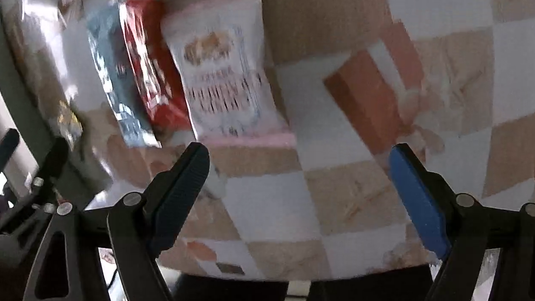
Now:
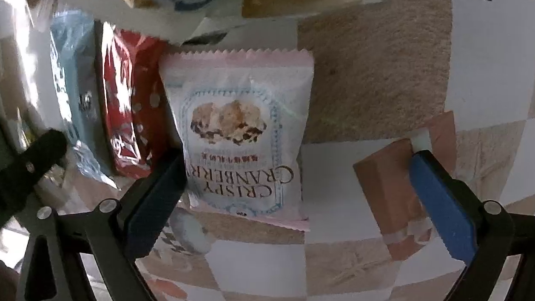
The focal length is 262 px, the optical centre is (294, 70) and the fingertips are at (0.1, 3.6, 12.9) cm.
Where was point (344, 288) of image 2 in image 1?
[356, 226]
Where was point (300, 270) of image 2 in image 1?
[306, 202]
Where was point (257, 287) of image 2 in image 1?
[275, 230]
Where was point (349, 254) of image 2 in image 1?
[348, 181]
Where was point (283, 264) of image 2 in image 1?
[289, 196]
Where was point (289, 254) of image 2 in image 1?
[292, 184]
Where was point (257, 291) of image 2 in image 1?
[276, 236]
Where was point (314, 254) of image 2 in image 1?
[315, 181]
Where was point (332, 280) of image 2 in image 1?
[341, 215]
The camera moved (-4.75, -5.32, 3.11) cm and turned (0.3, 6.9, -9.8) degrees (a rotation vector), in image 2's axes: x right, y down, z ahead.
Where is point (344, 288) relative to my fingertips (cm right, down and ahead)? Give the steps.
Same point in image 1: (356, 226)
Lens distortion: too large to triangulate
Depth by eye ≈ 15.2 cm
Right of the camera ≈ 4.0 cm
Down from the camera ≈ 17.4 cm
Offset = (right, down, depth) − fingertips = (4.0, 17.4, 15.2) − (0.1, 3.6, 12.9) = (3.9, 13.8, 2.3) cm
Between the fingers? no
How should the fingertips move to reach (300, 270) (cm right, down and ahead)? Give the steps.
Same point in image 1: (306, 202)
Lens distortion: too large to triangulate
Depth by eye ≈ 14.6 cm
Right of the camera ≈ 0.4 cm
Down from the camera ≈ 14.1 cm
Offset = (right, down, depth) − fingertips = (0.4, 14.1, 14.6) − (0.1, 3.6, 12.9) = (0.3, 10.5, 1.7) cm
Between the fingers? no
